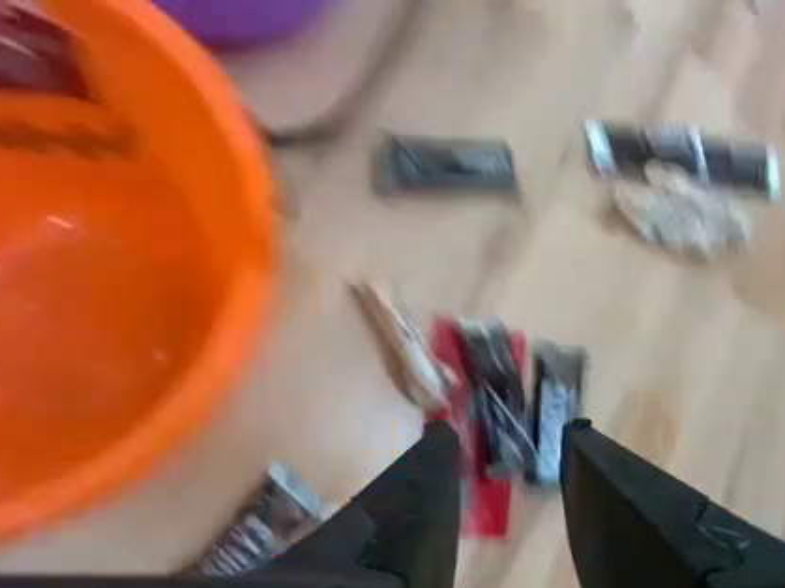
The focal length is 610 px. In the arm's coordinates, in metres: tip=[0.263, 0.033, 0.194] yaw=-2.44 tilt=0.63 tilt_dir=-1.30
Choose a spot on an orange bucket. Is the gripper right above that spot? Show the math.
Orange bucket: at (23, 319)
Spot straight below the gripper: (358, 465)
Gap right in the image: about -0.151 m
Gap up in the image: about 0.062 m
Image right, in the arm's axes = (cos(yaw), sin(yaw)) = (cos(-2.44), sin(-2.44)) = (-0.764, -0.645)
Image up, in the arm's axes = (-sin(yaw), cos(yaw)) = (0.645, -0.764)
Move = gap right * image right + gap up * image up = -0.151 * (-0.764, -0.645) + 0.062 * (0.645, -0.764) = (0.155, 0.050) m
New position = tip + move = (0.263, 0.033) + (0.155, 0.050) = (0.418, 0.083) m
Distance to move = sqrt(0.155^2 + 0.050^2) = 0.163 m
Lined up (within 0.02 m)? 0.163 >= 0.02, so no
